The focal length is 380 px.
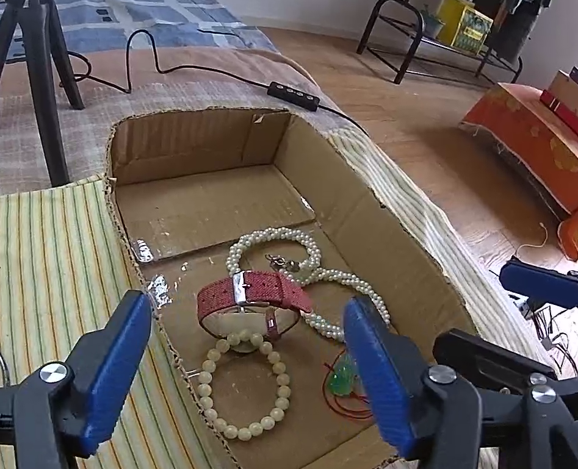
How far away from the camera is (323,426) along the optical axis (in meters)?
0.207

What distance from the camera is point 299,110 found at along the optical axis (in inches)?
18.33

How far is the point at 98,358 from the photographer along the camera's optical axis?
0.077 m

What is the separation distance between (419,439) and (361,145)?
15.63 inches

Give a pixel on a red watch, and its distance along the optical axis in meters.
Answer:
(255, 291), 0.192 meters

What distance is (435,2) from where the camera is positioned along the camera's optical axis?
171.8 cm

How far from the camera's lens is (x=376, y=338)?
9.6 centimetres

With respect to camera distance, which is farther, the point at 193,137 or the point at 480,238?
the point at 480,238

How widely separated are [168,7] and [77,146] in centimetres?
57.4

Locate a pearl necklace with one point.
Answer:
(270,238)

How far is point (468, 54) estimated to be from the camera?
6.277 feet

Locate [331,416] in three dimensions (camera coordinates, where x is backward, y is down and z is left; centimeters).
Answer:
(-21.3, 11.2, -2.9)

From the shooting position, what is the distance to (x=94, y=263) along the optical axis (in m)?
0.230

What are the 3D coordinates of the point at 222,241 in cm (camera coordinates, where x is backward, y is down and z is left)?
(-27.2, 0.5, 4.8)

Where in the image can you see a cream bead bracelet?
(205,389)

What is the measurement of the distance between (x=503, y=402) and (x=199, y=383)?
16.7 centimetres

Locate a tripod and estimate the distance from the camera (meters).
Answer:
[29,20], 0.192 meters

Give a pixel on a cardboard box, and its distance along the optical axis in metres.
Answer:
(194,142), 0.291 metres

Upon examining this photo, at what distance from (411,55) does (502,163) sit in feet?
2.160

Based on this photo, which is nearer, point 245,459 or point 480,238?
point 245,459

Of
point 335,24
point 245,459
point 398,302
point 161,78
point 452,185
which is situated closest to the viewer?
point 245,459

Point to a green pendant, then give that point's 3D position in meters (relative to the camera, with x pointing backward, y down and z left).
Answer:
(340, 383), at (-0.224, 0.094, -0.034)

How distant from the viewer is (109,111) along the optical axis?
0.345 metres
